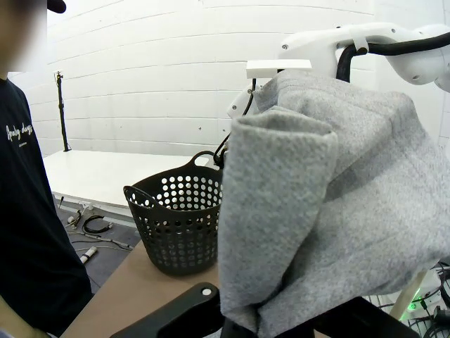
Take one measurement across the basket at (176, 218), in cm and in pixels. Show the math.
True span ≈ 27.9 cm
Edge pixels: (168, 170), (207, 268)
Span in pixels = √((207 - 168)² + (268 - 170)²) = 105 px
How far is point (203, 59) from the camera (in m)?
1.63
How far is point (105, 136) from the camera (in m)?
1.97
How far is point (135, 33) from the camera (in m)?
1.66
